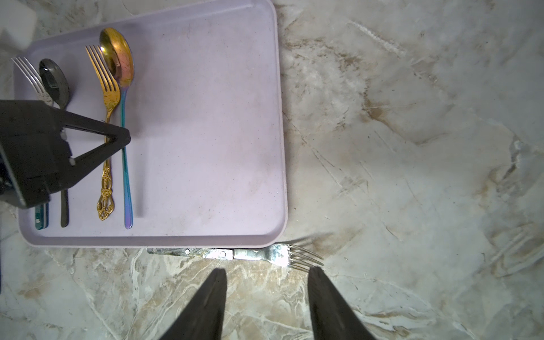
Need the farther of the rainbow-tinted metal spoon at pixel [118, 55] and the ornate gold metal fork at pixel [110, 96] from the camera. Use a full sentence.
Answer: Out of the rainbow-tinted metal spoon at pixel [118, 55] and the ornate gold metal fork at pixel [110, 96], the one further from the camera is the ornate gold metal fork.
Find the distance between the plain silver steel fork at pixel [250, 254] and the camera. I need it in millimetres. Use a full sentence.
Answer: Along the camera's viewing axis, the plain silver steel fork at pixel [250, 254] is 225 mm out.
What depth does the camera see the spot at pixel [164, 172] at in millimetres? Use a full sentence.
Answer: The z-distance from the camera to the spot at pixel [164, 172] is 242 mm.
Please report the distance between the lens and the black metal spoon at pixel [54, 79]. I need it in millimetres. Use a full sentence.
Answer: From where the picture was taken, the black metal spoon at pixel [54, 79] is about 248 mm away.
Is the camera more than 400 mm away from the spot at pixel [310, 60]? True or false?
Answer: False
